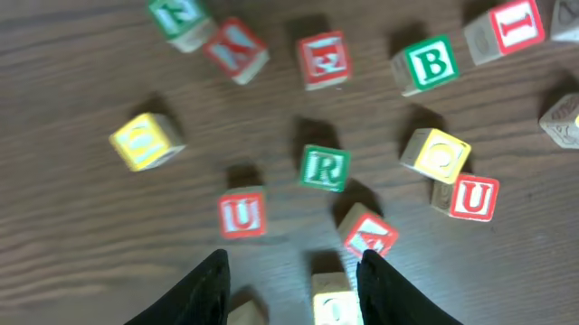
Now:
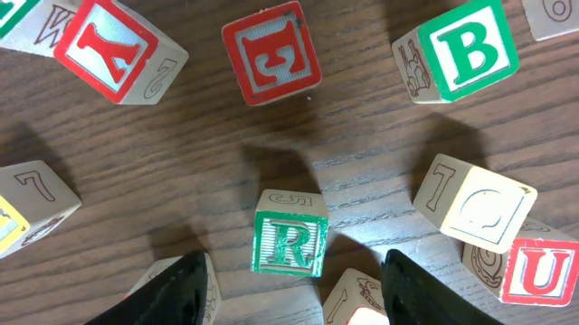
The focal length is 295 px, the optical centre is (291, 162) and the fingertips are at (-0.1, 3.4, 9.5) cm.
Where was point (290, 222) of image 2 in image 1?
[327, 155]
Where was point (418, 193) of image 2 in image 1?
[403, 154]
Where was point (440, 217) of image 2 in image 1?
[414, 159]
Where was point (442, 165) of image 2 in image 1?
[418, 133]
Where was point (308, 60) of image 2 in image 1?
[345, 62]
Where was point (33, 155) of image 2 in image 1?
[161, 112]
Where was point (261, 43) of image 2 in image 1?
[319, 50]
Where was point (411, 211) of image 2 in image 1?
[398, 166]
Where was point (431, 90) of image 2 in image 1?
[411, 85]
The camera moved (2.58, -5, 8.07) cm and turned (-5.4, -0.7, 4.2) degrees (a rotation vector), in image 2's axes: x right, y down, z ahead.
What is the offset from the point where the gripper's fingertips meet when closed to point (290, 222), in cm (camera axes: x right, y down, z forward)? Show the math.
Same point in image 1: (327, 155)
Lens distortion: small
With the camera's turn undone = (327, 155) rotated by (5.4, 0.7, -4.2) degrees = (329, 124)
Parallax in y = 124 − 222 = -98 px
Pixels from centre = 124 − 162 = -38 px
Depth = (focal length × move down − pixels from centre × move ahead) ÷ parallax = (295 × (-5) − (-38) × 8.07) ÷ (-98) = (-1475 − (-306.66)) ÷ (-98) = -1168.34 ÷ (-98) = 11.9 cm
Right of the camera = (x − centre x) × depth ÷ focal length = (290 − 291) × 11.9 ÷ 295 = 0.0 cm
Down from the camera = (y − centre y) × depth ÷ focal length = (222 − 162) × 11.9 ÷ 295 = 2.4 cm
From the fingertips = (right, down, depth) − fingertips = (0.0, 2.4, 11.9) − (-0.1, 3.4, 9.5) = (0.1, -1.0, 2.4) cm
Would the fingertips close on that exact spot? no
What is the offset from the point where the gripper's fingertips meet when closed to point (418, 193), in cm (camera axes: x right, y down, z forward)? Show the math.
Same point in image 1: (403, 154)
Lens distortion: small
With the camera's turn undone = (403, 154) rotated by (5.4, 0.7, -4.2) degrees = (406, 117)
Parallax in y = 117 − 193 = -76 px
Pixels from centre = 117 − 162 = -45 px
Depth = (focal length × move down − pixels from centre × move ahead) ÷ parallax = (295 × (-5) − (-45) × 8.07) ÷ (-76) = (-1475 − (-363.15)) ÷ (-76) = -1111.85 ÷ (-76) = 14.6 cm
Right of the camera = (x − centre x) × depth ÷ focal length = (418 − 291) × 14.6 ÷ 295 = 6.3 cm
Down from the camera = (y − centre y) × depth ÷ focal length = (193 − 162) × 14.6 ÷ 295 = 1.5 cm
From the fingertips = (right, down, depth) − fingertips = (6.3, 1.5, 14.6) − (-0.1, 3.4, 9.5) = (6.4, -1.9, 5.1) cm
Would the fingertips close on that exact spot? no
